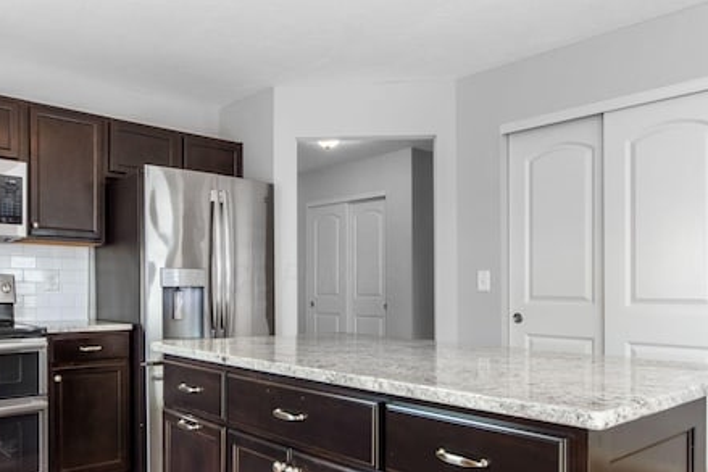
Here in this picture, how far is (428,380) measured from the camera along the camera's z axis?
4.57ft

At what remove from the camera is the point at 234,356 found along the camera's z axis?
1857 millimetres

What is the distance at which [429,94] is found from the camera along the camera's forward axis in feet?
13.7

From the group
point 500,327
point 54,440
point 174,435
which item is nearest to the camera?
point 174,435

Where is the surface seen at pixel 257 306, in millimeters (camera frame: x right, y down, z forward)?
(-596, 437, 3826)

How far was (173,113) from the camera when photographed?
14.6ft

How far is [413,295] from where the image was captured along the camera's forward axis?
5.64 m

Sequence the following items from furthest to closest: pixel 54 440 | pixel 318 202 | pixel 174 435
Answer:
1. pixel 318 202
2. pixel 54 440
3. pixel 174 435

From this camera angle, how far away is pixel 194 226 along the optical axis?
3552 millimetres

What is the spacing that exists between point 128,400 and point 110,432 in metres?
0.20

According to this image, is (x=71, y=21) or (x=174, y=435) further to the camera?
(x=71, y=21)

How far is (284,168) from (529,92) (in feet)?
5.09

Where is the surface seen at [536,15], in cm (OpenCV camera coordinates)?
(88, -107, 326)

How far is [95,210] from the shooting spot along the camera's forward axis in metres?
3.55

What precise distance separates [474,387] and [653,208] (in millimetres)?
2337

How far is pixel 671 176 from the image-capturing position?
10.5 feet

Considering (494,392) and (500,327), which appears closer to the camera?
(494,392)

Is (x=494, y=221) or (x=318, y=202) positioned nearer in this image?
(x=494, y=221)

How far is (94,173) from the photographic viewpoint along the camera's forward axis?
357 centimetres

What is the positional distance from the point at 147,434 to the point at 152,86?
7.37 ft

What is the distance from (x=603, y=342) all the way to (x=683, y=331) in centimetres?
39

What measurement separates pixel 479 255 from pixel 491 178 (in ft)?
1.56

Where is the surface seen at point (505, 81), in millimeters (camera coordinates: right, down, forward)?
(890, -914, 3934)
